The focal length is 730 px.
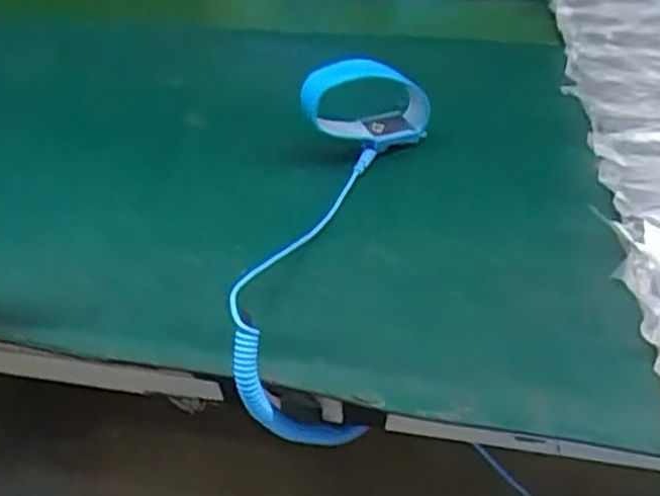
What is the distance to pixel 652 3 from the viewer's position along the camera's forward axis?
1.759 ft

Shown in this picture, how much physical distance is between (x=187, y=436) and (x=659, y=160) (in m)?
0.943

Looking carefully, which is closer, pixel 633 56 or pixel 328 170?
pixel 328 170

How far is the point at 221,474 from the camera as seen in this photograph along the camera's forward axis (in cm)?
113.1

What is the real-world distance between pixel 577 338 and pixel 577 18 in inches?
13.59

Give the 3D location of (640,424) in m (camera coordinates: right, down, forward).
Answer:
(0.109, 0.062, 0.259)

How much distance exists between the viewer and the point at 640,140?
1.274ft

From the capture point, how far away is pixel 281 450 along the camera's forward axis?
3.590ft

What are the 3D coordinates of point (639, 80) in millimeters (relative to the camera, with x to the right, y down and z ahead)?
(187, -101, 443)

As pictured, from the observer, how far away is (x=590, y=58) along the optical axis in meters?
0.482

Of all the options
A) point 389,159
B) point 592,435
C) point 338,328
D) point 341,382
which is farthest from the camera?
point 389,159

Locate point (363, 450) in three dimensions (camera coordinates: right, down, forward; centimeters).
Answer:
(4.7, 28.6, 102.8)

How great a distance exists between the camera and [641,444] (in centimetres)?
25.5

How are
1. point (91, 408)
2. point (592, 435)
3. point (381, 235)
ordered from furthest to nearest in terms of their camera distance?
point (91, 408) > point (381, 235) > point (592, 435)

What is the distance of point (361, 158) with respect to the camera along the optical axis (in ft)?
1.318

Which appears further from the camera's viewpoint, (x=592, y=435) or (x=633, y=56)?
(x=633, y=56)

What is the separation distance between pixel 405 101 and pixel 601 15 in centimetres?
21.5

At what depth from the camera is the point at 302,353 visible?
299 mm

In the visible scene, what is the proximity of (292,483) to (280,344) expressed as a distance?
0.849 meters

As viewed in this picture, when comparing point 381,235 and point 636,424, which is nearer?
point 636,424

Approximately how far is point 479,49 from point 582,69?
0.277 ft

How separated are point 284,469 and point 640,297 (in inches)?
34.77

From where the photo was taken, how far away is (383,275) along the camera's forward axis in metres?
0.348
